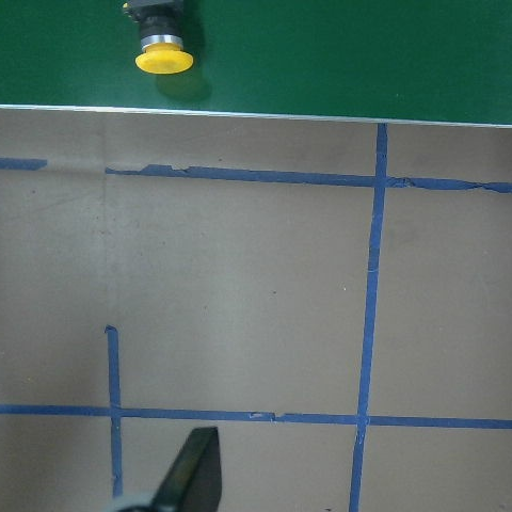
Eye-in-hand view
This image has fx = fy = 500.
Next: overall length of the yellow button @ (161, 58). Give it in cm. 3.7 centimetres.
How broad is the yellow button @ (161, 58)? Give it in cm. 2.0 centimetres.
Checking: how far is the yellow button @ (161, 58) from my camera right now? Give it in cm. 34.3 centimetres.
